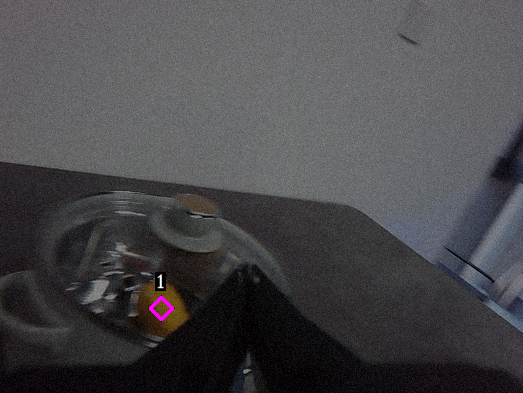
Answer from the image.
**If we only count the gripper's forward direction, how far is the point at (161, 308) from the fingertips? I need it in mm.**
Around 242 millimeters.

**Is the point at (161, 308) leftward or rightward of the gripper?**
Left.

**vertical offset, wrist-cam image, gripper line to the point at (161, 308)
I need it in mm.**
Down: 182 millimeters.

